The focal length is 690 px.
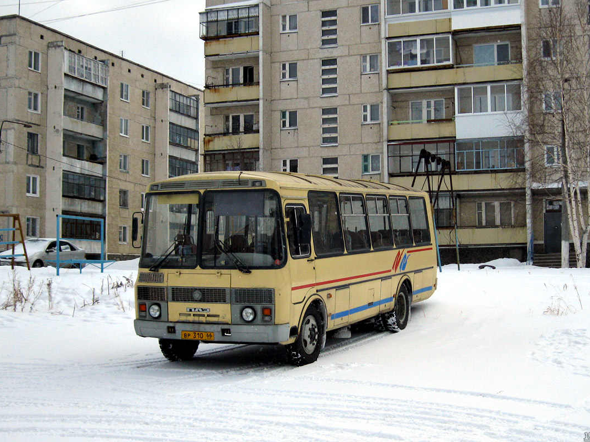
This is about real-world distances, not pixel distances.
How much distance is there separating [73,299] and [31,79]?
35.0m

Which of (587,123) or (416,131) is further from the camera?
(416,131)

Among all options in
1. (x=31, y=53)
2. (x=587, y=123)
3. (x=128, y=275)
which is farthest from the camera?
(x=31, y=53)

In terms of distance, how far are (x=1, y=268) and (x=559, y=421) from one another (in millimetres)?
19190

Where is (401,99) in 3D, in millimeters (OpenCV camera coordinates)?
(6550, -7489, 42515)

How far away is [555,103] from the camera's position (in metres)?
32.8

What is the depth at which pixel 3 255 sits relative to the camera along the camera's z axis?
72.4ft

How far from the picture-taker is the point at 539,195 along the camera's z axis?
3953cm

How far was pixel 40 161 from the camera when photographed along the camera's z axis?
47848mm

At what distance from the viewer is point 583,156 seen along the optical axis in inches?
1277

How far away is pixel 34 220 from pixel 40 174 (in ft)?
10.8

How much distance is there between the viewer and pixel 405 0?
41641 millimetres

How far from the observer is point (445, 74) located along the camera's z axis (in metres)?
40.0

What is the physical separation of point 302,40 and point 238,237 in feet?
120

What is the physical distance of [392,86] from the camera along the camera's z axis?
4123cm

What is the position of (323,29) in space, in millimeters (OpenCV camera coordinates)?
(1814, -12362, 44295)

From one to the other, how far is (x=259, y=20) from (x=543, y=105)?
62.3 feet

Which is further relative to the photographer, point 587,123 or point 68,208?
point 68,208

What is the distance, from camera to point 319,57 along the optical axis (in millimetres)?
44106

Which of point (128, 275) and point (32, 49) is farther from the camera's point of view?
point (32, 49)

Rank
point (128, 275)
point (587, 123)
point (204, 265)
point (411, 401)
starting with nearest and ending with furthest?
point (411, 401)
point (204, 265)
point (128, 275)
point (587, 123)

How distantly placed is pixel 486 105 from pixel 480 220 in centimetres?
668

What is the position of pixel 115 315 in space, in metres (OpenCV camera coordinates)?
(-4.13, 2.19, 15.85)
